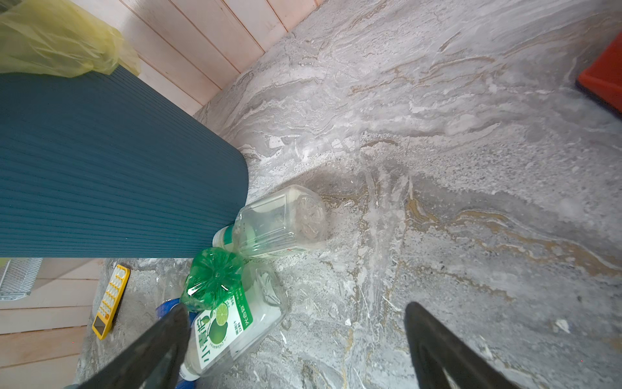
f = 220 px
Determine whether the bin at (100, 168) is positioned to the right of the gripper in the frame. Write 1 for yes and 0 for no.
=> 0
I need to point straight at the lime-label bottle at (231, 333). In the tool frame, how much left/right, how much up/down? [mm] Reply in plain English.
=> Go 66 mm left and 144 mm down.
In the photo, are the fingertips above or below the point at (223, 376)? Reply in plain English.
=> In the photo, the fingertips are above the point at (223, 376).
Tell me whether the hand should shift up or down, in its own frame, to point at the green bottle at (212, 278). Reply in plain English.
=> Shift down.
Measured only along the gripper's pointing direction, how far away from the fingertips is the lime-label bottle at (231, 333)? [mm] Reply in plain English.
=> Around 82 mm forward.
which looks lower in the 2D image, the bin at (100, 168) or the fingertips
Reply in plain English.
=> The fingertips are lower in the 2D image.
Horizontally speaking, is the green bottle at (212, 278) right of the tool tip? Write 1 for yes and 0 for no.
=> 0
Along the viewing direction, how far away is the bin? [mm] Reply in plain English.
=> That's 194 mm.
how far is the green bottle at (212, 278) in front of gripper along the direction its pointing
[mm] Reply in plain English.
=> 96 mm from the fingertips.
